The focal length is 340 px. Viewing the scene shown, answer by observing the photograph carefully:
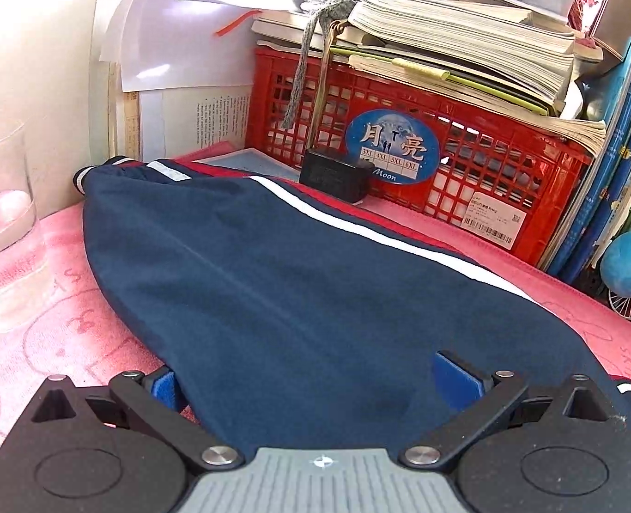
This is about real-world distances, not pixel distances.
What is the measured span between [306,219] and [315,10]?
236mm

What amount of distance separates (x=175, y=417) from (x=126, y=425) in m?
0.02

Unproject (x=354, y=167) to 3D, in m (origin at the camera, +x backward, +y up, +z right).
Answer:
(-0.325, 0.086, 0.037)

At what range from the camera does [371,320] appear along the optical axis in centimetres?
16.9

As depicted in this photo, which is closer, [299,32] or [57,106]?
[57,106]

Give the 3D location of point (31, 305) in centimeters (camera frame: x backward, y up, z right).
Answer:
(-15.2, -2.7, -16.9)

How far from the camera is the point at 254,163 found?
0.38 metres

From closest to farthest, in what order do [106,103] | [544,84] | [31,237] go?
[31,237], [544,84], [106,103]

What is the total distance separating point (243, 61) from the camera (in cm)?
36.0

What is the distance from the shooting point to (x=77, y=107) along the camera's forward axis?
225 mm

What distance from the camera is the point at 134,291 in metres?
0.15

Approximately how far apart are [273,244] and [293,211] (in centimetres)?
3.5

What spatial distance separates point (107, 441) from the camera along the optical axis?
5.4cm

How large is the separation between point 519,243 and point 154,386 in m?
0.33

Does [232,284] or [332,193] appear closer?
[232,284]

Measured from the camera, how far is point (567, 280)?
0.29m

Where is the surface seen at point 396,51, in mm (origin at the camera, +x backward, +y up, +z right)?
(-270, 188, 72)

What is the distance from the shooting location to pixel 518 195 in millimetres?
286

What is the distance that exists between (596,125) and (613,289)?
176 millimetres

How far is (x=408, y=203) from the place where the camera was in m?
0.35

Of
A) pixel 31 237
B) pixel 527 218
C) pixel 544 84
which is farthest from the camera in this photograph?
pixel 527 218

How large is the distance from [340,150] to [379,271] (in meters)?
0.21
